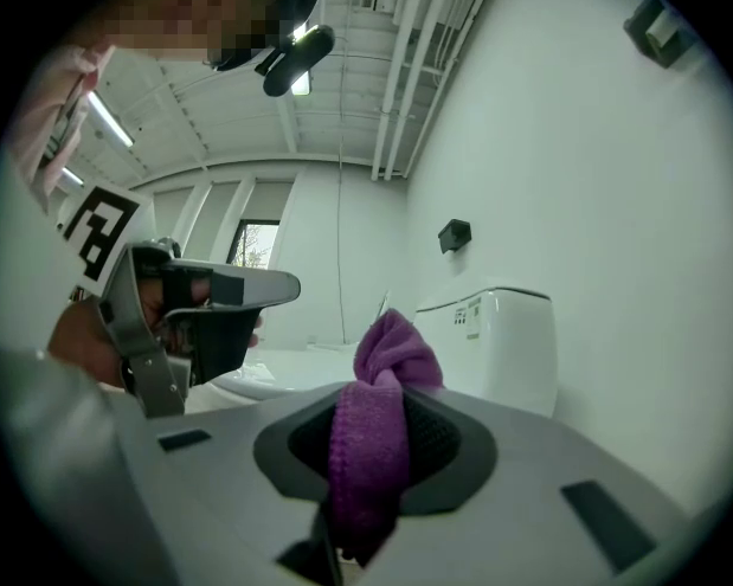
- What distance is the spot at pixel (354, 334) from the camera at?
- Approx. 1.75 m
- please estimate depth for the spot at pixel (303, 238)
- Approx. 1.96 m
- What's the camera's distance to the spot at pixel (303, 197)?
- Approx. 2.09 m
